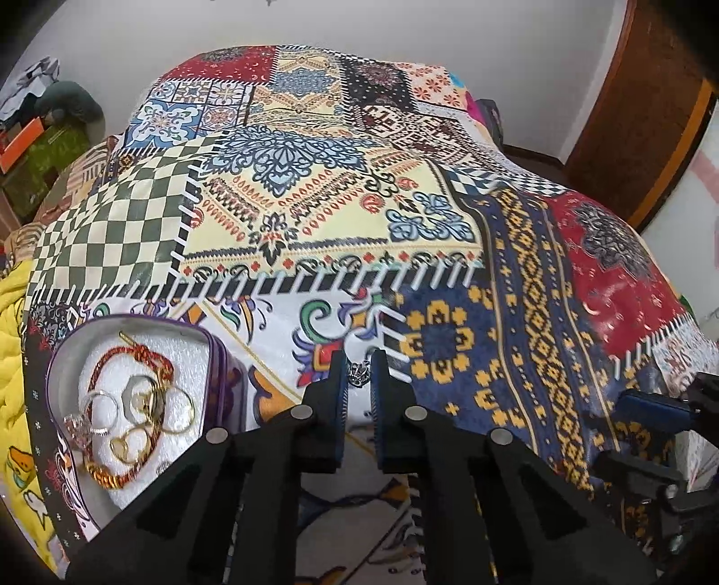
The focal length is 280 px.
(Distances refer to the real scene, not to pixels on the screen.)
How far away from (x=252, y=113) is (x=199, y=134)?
9.3cm

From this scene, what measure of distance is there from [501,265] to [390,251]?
72 millimetres

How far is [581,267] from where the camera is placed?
168 mm

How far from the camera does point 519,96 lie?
3.738 ft

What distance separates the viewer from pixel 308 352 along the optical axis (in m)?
0.123

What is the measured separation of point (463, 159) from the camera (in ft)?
1.205

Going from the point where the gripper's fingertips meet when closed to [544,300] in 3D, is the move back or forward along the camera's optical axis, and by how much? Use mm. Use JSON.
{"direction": "forward", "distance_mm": 24}

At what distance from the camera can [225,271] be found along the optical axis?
0.130m

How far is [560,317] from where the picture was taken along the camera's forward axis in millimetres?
154

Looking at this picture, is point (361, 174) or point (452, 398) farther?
point (361, 174)

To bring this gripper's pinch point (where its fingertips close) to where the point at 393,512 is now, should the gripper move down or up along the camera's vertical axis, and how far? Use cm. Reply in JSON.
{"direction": "down", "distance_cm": 5.8}

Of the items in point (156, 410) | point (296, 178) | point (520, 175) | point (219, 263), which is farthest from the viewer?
point (520, 175)

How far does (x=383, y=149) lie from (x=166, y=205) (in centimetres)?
15.8

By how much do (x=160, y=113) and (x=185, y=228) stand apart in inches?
14.35

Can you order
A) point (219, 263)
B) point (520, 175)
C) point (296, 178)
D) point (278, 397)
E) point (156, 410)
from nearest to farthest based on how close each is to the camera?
point (156, 410)
point (278, 397)
point (219, 263)
point (296, 178)
point (520, 175)

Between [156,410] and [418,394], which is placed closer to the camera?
[156,410]

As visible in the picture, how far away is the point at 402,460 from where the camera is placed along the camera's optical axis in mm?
64

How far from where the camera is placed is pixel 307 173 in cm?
15.3

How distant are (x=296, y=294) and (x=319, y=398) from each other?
5.9cm

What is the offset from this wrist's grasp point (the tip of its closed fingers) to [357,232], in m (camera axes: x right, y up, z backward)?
(-0.001, 0.064, -0.007)

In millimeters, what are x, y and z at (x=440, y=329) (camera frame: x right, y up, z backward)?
(40, -20, -136)

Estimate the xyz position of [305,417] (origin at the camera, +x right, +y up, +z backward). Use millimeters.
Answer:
(-17, -38, -75)

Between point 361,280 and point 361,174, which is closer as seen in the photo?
point 361,280

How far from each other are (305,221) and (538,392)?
0.529 feet

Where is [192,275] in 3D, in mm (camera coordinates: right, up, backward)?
(-89, 8, -127)

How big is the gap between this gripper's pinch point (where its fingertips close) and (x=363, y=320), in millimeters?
20

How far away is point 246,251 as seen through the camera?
0.437ft
